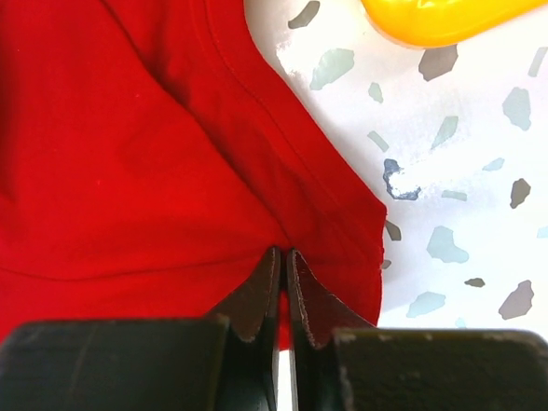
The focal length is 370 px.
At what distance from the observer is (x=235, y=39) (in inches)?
5.70

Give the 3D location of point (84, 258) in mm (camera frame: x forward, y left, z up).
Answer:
(186, 95, -27)

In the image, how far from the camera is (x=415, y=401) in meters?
0.029

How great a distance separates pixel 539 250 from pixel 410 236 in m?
0.056

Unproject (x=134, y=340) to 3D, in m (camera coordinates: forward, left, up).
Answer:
(0.033, 0.012, -0.012)

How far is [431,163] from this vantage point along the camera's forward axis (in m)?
0.153

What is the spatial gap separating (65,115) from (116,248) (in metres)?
0.065

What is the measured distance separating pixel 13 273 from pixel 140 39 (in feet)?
0.470

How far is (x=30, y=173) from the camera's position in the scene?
180mm

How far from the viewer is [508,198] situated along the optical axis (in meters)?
0.152

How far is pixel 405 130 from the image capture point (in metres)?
0.151

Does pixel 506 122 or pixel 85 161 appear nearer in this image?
pixel 506 122

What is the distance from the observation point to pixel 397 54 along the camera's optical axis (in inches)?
5.58

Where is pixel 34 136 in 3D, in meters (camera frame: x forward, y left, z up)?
(0.174, 0.111, 0.032)

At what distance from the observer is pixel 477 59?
0.137 m

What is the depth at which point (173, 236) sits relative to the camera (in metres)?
0.174

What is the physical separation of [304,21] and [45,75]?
0.114 metres

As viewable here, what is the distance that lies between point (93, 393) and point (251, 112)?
0.443 ft

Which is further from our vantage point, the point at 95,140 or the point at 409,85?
the point at 95,140

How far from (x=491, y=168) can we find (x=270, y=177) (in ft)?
0.305

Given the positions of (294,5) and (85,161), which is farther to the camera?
(85,161)
